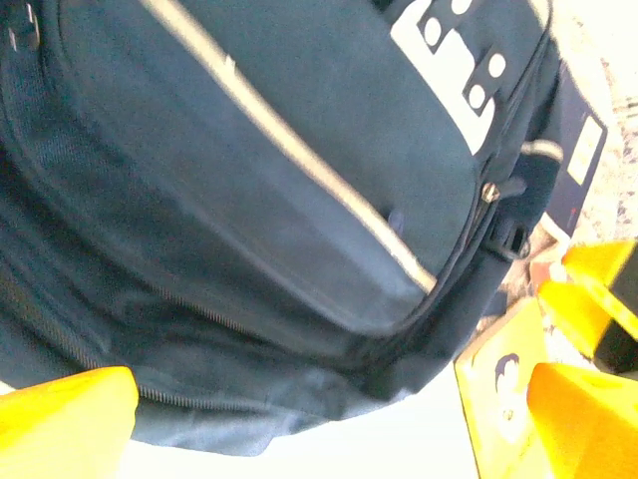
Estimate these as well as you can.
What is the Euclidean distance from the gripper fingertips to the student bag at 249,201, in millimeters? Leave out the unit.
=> 104
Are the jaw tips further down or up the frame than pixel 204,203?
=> down
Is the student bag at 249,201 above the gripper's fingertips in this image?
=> yes
